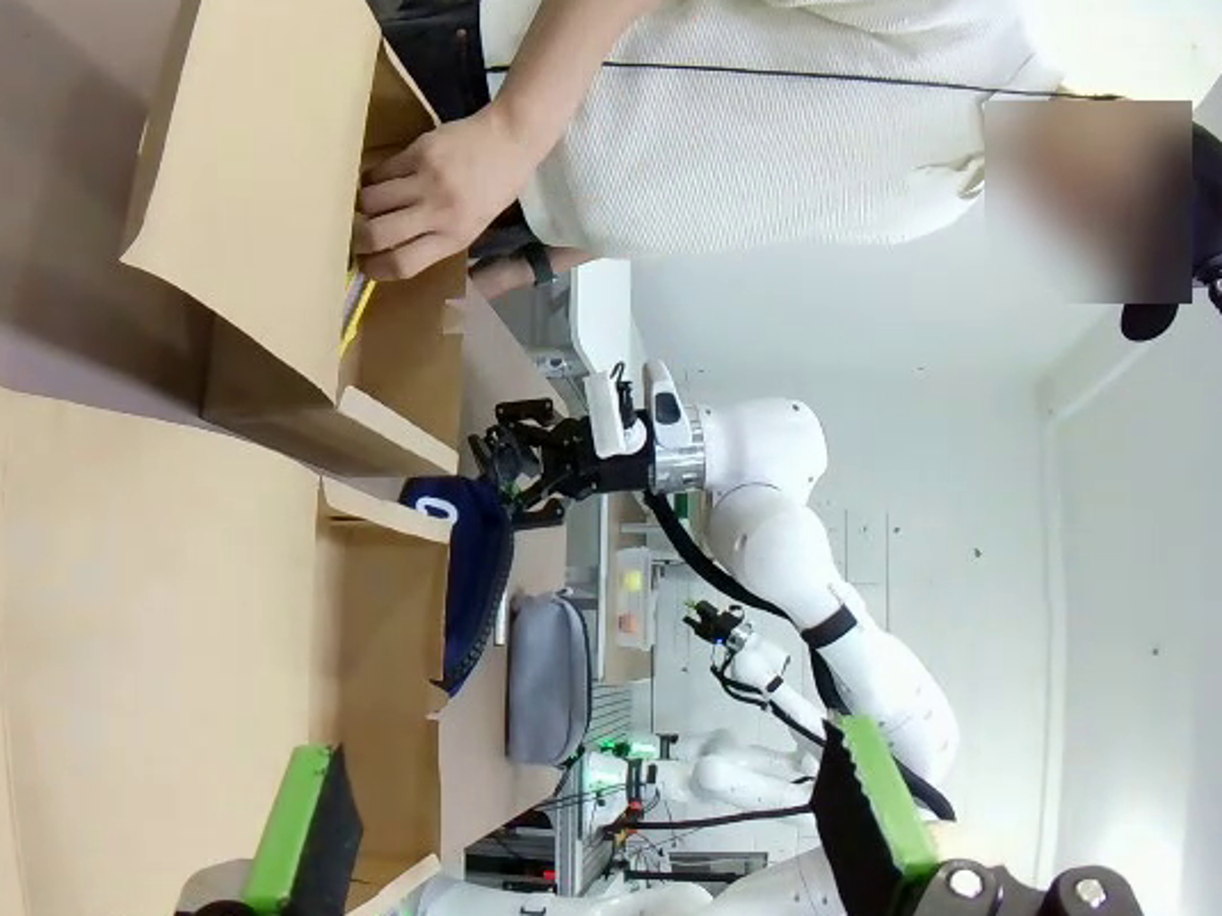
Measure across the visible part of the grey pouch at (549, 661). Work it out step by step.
Physical size ≈ 20.9 cm
Edges: (549, 595), (549, 764)
Size in pixels = 764 − 595 = 169 px
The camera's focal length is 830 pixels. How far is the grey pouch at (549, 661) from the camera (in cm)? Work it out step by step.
Depth = focal length × physical size / size in pixels = 830 × 20.9 / 169 = 102.6 cm
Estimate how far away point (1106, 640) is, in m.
2.746
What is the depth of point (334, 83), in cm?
37.4
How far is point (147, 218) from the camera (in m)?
0.233
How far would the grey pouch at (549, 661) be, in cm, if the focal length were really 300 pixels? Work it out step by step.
Depth = focal length × physical size / size in pixels = 300 × 20.9 / 169 = 37.1 cm
